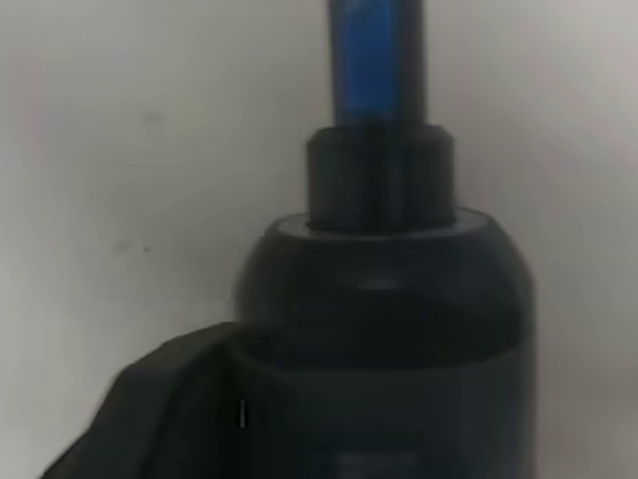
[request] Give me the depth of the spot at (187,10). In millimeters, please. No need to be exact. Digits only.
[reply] 98
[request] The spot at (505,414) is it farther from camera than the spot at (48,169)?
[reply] no
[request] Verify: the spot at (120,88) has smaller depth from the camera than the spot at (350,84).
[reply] no
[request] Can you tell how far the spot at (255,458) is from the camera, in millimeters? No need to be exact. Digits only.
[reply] 85
